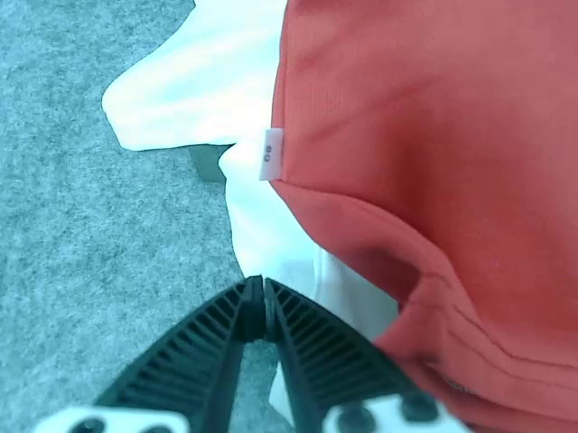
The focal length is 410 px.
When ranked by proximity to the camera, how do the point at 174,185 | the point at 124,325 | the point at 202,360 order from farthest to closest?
the point at 174,185 → the point at 124,325 → the point at 202,360

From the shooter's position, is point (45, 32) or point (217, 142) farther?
point (45, 32)

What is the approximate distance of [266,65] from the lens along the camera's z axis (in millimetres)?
167

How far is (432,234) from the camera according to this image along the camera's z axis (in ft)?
0.462

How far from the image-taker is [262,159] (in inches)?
6.02

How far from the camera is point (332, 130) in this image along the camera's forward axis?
0.152m

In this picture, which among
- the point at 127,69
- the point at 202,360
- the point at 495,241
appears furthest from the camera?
the point at 127,69

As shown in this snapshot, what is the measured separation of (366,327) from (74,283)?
0.114 metres

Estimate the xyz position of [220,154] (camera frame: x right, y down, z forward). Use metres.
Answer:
(-0.028, -0.027, 0.173)

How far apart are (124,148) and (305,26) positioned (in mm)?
94

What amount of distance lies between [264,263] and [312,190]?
32 millimetres

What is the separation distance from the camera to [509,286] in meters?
0.134

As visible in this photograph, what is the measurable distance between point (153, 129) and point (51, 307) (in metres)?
0.080

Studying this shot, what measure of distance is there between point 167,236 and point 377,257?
87mm

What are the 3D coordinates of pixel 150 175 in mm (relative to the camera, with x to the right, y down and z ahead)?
(-60, -18, 179)

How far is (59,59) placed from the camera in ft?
0.655

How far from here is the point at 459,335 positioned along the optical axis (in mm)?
123

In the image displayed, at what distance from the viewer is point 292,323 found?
107mm

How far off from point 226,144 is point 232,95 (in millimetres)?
20

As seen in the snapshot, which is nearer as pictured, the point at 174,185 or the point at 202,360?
the point at 202,360

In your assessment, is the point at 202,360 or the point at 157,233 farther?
the point at 157,233

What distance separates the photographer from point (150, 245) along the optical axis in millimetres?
168

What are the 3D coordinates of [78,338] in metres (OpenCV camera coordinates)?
(-0.079, 0.046, 0.155)
